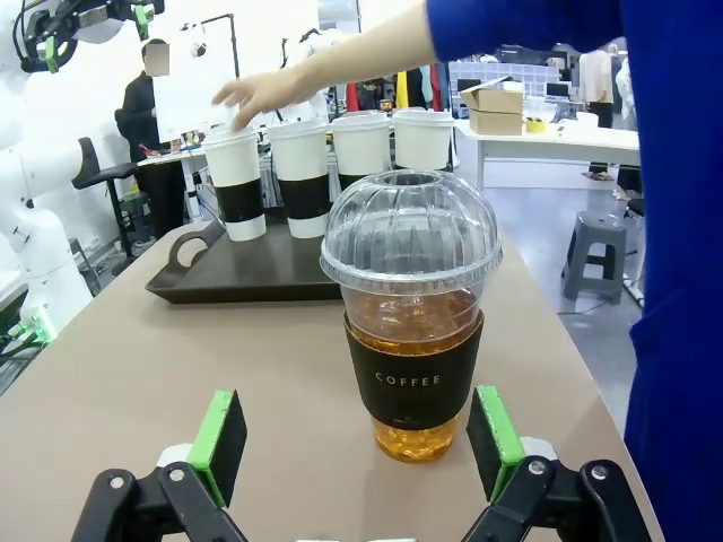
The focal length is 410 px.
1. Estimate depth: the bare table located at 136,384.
Looks like 340 millimeters.
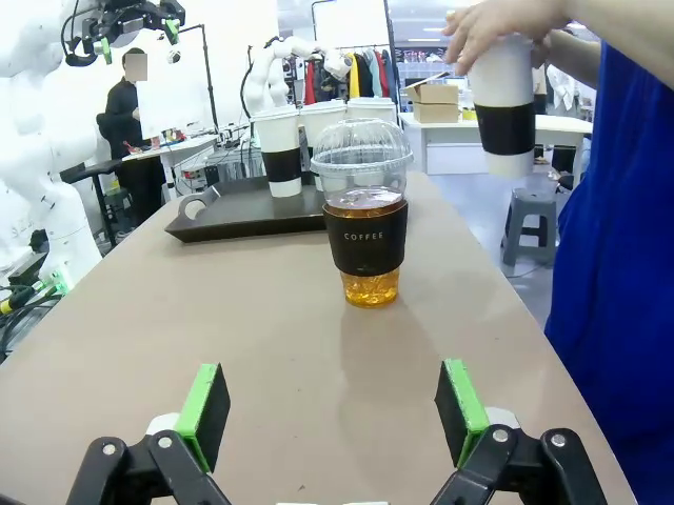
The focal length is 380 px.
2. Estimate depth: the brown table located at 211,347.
Looks like 341 millimeters.
